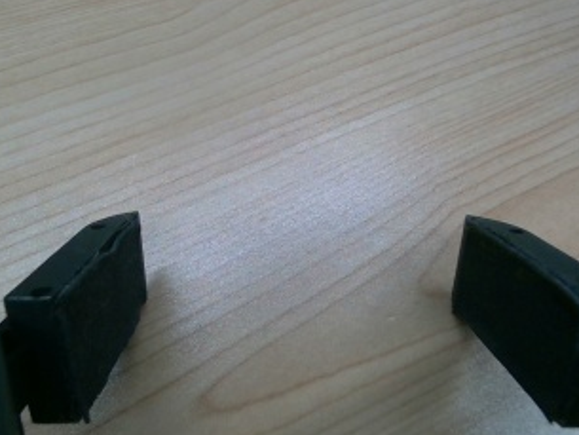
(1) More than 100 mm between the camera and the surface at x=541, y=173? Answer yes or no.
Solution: Yes.
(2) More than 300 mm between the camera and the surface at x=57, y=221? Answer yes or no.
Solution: No.
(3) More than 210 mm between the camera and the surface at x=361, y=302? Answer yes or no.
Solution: No.
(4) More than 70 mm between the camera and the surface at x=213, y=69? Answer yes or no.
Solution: Yes.
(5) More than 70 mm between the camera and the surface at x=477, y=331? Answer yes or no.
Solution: Yes.
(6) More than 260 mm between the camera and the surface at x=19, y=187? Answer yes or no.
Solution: No.
